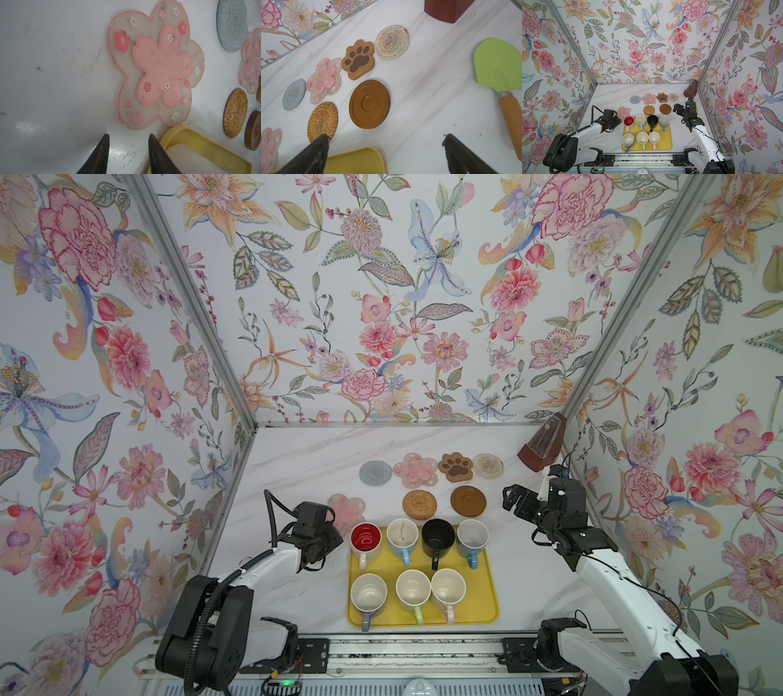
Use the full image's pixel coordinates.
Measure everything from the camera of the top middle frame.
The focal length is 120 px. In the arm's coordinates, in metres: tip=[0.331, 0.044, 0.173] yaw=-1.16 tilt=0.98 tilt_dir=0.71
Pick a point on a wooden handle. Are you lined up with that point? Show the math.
Wooden handle: at (518, 127)
Where the gripper would land, going straight down: (416, 136)
Offset right in the image ≈ 0.143 m
Offset up in the image ≈ 0.012 m
Image right, in the arm's axes = (cos(yaw), sin(yaw)) = (cos(-1.16), sin(-1.16)) = (0.399, -0.917)
Image up, in the arm's axes = (-sin(yaw), cos(yaw)) = (0.917, 0.399)
Move = offset right × image right + offset up × image up = 0.143 × (0.399, -0.917) + 0.012 × (0.917, 0.399) = (0.068, -0.126) m
Target = tip + move = (0.331, 0.044) + (0.068, -0.126) = (0.399, -0.082) m
Distance to move = √(0.068² + (-0.126)²) = 0.143 m
Lined up (within 0.02 m)? 0.143 ≥ 0.02, so no
